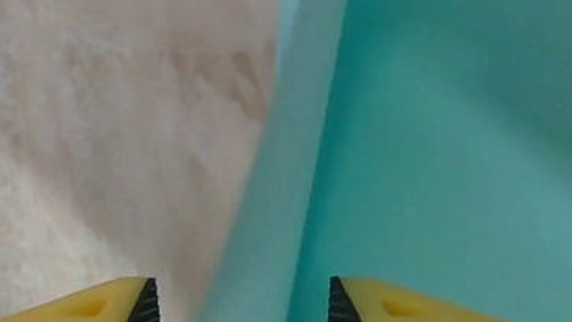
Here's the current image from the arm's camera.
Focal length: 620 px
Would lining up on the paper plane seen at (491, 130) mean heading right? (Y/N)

Y.

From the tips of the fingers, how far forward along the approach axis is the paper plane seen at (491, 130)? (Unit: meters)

About 0.04 metres.

